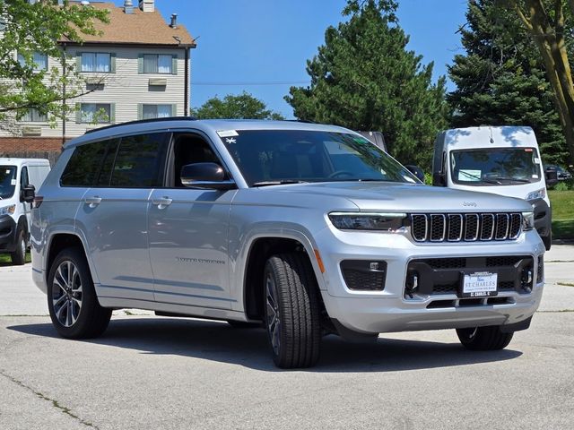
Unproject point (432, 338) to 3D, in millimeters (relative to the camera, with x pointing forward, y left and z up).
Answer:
(10047, -1251, -1059)

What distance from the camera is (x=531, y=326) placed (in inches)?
423

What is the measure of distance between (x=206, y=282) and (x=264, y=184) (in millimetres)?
857

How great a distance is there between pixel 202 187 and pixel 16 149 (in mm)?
60426

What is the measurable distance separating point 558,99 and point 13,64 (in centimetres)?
1503

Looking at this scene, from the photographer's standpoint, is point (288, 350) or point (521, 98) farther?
point (521, 98)

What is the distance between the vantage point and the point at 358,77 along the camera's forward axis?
5912 centimetres

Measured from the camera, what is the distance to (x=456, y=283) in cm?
776

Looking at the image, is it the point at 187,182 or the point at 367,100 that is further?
the point at 367,100

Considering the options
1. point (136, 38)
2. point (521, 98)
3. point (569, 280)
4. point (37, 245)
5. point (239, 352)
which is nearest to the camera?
point (239, 352)

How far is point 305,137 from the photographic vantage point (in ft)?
30.2

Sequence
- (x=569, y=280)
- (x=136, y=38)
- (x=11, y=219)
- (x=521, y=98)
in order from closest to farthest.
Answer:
1. (x=569, y=280)
2. (x=11, y=219)
3. (x=521, y=98)
4. (x=136, y=38)

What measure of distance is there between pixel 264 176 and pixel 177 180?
3.23ft

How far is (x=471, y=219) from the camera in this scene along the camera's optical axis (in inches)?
311

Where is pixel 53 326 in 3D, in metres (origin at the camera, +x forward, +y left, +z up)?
(11.20, 2.24, -1.07)

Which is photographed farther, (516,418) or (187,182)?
(187,182)

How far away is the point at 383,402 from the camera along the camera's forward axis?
264 inches

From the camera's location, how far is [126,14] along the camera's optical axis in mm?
72750

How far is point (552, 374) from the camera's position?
7.70 metres

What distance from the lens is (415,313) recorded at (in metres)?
7.67

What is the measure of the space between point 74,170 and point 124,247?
1514 millimetres

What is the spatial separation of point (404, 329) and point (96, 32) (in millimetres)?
29429

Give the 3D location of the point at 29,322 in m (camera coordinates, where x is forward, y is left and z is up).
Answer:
(11.66, 2.57, -1.07)
